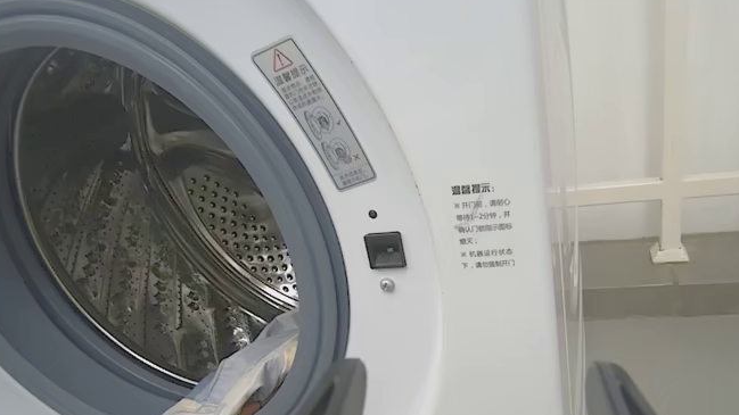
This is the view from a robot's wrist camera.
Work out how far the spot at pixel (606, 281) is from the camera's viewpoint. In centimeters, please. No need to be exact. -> around 95 cm
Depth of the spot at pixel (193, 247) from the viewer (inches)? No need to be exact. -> around 29 in
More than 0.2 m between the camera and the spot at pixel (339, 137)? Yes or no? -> yes
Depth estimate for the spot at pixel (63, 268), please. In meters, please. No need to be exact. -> around 0.52 m
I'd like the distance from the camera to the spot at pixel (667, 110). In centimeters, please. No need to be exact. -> around 87 cm
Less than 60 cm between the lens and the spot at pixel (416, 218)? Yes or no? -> yes
